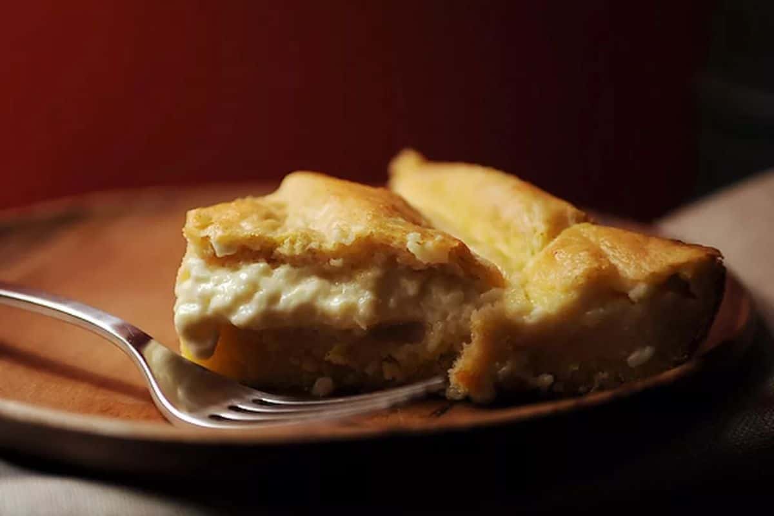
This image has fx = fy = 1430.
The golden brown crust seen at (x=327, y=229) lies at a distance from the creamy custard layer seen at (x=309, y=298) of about 1.7 cm.
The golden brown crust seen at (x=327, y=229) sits 32.5 cm from the camera.
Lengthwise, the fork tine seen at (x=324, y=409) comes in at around 4.9 cm.
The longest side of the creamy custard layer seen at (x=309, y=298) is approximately 6.8 cm.
